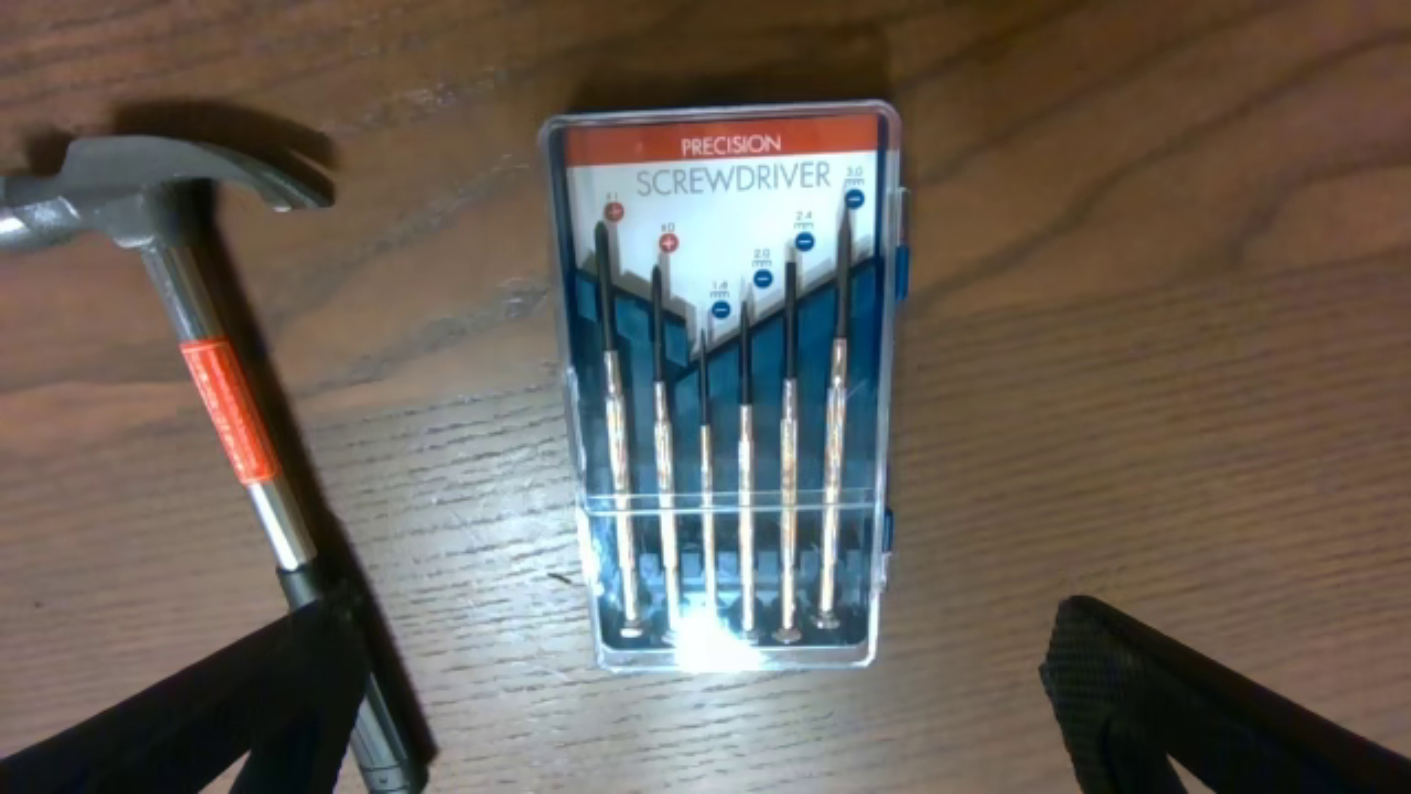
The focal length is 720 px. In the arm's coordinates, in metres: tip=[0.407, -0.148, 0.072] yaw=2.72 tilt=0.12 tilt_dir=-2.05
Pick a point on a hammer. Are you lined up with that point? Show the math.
Hammer: at (115, 195)
Going straight down, the gripper lands at: (697, 447)
Offset right in the image ~ -0.117 m
Offset up in the image ~ 0.056 m
Image right, in the arm's axes = (cos(yaw), sin(yaw)) = (cos(2.72), sin(2.72)) = (-0.912, 0.409)
Image up, in the arm's axes = (-sin(yaw), cos(yaw)) = (-0.409, -0.912)
Move = offset right * image right + offset up * image up = -0.117 * (-0.912, 0.409) + 0.056 * (-0.409, -0.912) = (0.084, -0.099) m
New position = tip + move = (0.407, -0.148) + (0.084, -0.099) = (0.491, -0.247) m
Length of the move = sqrt(0.084**2 + (-0.099)**2) = 0.130 m
Lined up (within 0.02 m)? 0.130 >= 0.02, so no
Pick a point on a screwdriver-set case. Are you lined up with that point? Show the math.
Screwdriver-set case: at (733, 206)
Going straight down, the gripper lands at: (697, 447)
Offset right in the image ~ 0.007 m
Offset up in the image ~ 0.053 m
Image right, in the arm's axes = (cos(yaw), sin(yaw)) = (cos(2.72), sin(2.72)) = (-0.912, 0.409)
Image up, in the arm's axes = (-sin(yaw), cos(yaw)) = (-0.409, -0.912)
Move = offset right * image right + offset up * image up = 0.007 * (-0.912, 0.409) + 0.053 * (-0.409, -0.912) = (-0.028, -0.045) m
New position = tip + move = (0.407, -0.148) + (-0.028, -0.045) = (0.379, -0.193) m
Length of the move = sqrt((-0.028)**2 + (-0.045)**2) = 0.053 m
Lined up (within 0.02 m)? 0.053 >= 0.02, so no
